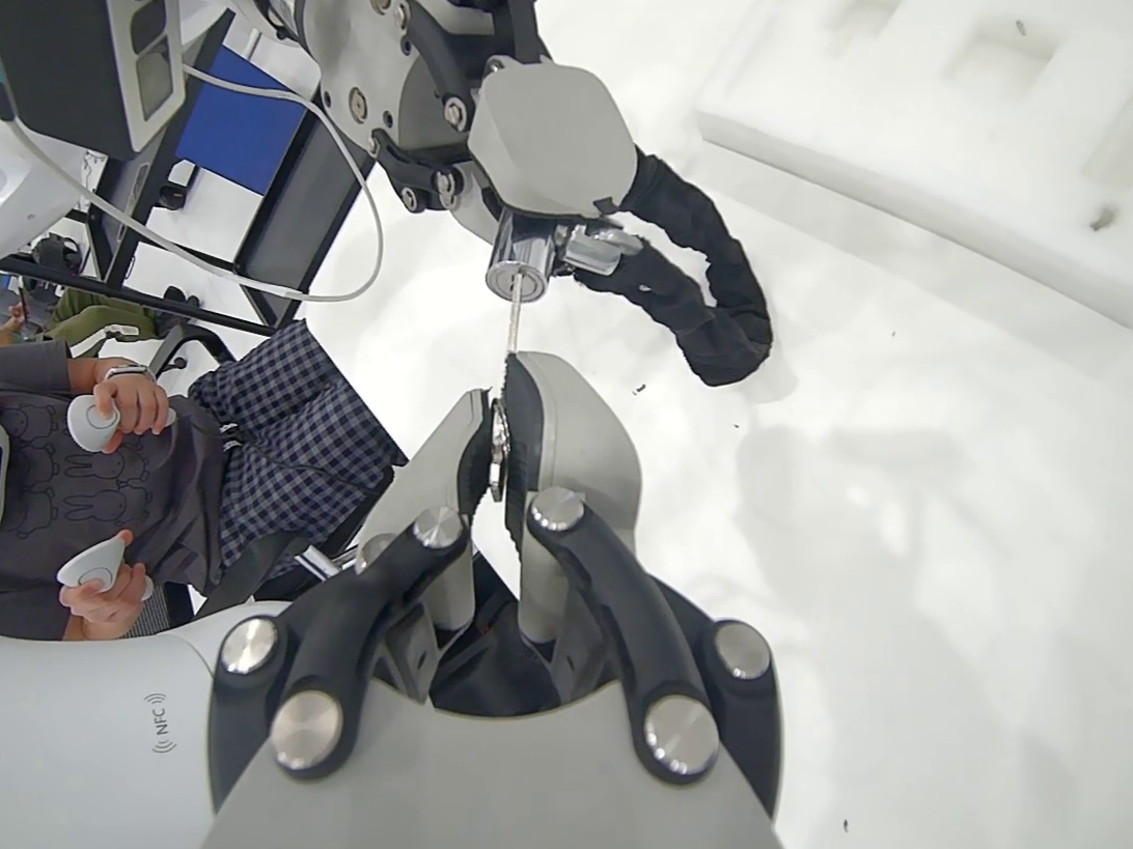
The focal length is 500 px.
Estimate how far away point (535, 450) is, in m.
0.101
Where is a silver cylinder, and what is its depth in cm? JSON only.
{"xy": [525, 244], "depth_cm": 14.0}
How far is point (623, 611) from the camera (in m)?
0.071
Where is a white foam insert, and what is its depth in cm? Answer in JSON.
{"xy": [982, 65], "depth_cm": 26.3}
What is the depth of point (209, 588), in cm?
76.1
